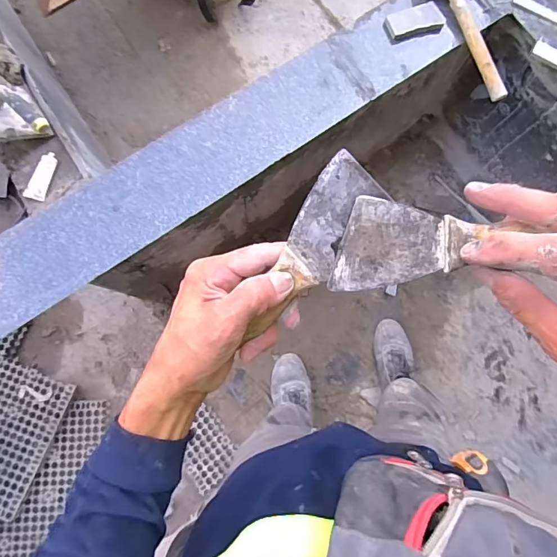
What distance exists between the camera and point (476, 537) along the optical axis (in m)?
0.229

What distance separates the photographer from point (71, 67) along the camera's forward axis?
1.435m

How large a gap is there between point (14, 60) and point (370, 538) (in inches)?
44.92

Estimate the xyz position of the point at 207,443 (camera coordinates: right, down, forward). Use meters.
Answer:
(-0.215, 0.498, 1.404)

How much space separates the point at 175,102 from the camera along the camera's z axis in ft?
4.661

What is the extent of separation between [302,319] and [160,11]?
3.863 ft

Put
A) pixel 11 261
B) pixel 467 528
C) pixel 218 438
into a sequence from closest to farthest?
pixel 467 528 < pixel 11 261 < pixel 218 438

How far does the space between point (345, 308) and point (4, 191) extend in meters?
1.246

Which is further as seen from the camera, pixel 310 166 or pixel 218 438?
pixel 218 438

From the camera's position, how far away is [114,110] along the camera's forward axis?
4.637 ft

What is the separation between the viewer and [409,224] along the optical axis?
0.895 feet

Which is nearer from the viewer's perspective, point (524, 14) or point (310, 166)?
point (524, 14)

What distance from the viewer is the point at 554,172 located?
4.074ft

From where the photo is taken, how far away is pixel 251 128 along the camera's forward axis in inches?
35.82

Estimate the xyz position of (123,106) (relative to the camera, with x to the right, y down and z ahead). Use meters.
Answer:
(-0.511, -0.570, 1.416)

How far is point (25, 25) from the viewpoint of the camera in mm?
1473

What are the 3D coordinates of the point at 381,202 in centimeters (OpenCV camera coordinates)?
(6.5, -4.8, 27.2)

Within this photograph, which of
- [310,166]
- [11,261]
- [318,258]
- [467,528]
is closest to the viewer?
[467,528]

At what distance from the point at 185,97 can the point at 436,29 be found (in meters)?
0.825

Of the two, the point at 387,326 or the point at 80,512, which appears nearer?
the point at 80,512

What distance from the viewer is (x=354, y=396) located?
1.448 metres

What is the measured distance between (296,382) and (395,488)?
1142mm

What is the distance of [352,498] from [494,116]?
1370mm
